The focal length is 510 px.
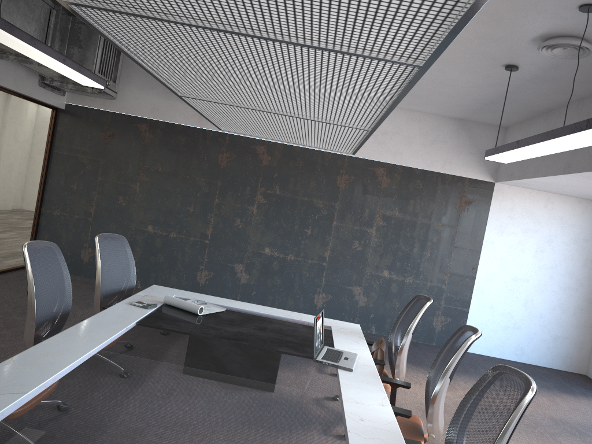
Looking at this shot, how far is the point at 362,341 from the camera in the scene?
13.2 ft

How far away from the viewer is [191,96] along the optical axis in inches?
137

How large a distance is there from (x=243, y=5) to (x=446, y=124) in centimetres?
641

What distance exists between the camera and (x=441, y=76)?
5.55 metres

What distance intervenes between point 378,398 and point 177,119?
19.2 feet

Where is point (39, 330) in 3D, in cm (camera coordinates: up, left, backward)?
(-68, 162, -323)

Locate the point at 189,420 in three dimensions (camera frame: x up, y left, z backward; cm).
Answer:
(-84, 45, -216)

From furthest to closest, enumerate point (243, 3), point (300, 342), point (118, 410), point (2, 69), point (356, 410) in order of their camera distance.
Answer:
point (2, 69) > point (300, 342) > point (356, 410) > point (118, 410) > point (243, 3)

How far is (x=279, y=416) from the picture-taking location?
7.77 feet

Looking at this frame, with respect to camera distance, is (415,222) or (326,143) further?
(415,222)

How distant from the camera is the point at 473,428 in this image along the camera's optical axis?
7.58 ft

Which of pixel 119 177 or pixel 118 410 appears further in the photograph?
pixel 119 177

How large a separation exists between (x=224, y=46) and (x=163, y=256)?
598cm

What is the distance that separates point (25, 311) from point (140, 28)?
4.59 m

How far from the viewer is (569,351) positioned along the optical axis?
7.59 m

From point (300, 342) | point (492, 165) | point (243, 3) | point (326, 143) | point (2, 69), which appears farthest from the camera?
point (492, 165)

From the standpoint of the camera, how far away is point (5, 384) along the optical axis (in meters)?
2.17

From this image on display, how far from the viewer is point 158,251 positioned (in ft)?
25.4

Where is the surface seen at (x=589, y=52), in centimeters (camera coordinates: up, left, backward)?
(132, -228, -398)

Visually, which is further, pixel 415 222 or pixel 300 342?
pixel 415 222

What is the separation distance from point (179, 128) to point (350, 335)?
472 centimetres

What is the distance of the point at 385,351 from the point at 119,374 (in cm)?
227

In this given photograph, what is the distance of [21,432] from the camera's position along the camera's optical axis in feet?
6.02
